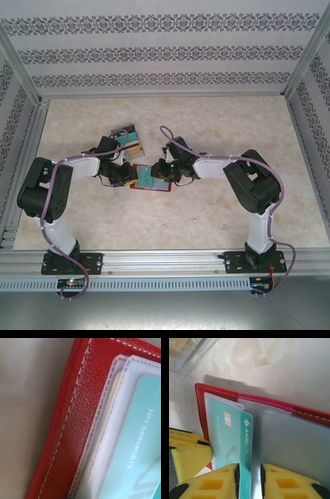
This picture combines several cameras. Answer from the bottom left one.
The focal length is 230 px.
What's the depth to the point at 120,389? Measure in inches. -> Roughly 3.1 in
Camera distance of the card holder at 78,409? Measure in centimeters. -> Roughly 7.2 cm
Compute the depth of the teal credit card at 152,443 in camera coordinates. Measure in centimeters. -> Roughly 10.4 cm
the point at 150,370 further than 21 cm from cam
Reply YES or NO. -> NO
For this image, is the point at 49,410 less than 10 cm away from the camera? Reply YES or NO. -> YES
